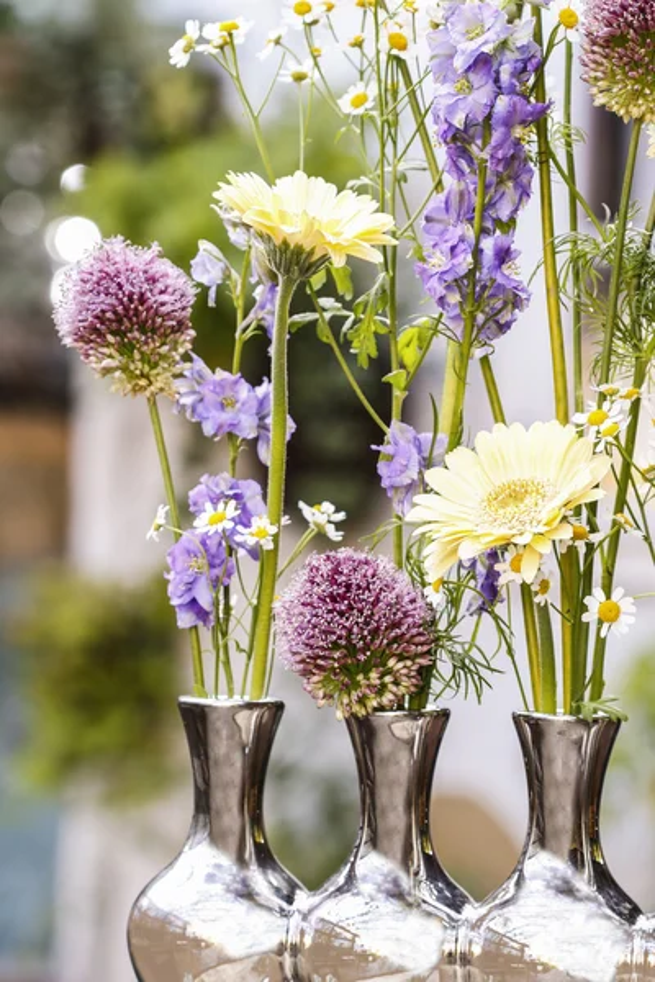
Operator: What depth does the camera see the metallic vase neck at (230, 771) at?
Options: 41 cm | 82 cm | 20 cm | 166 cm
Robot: 82 cm
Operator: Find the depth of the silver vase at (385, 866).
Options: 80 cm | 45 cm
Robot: 80 cm
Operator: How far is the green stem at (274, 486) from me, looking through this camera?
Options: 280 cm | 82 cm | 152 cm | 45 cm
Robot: 82 cm
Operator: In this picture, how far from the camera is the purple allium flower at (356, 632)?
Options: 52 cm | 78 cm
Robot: 78 cm
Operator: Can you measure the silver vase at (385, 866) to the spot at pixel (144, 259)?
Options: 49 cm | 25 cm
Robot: 25 cm
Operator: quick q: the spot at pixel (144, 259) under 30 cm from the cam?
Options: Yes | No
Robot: No
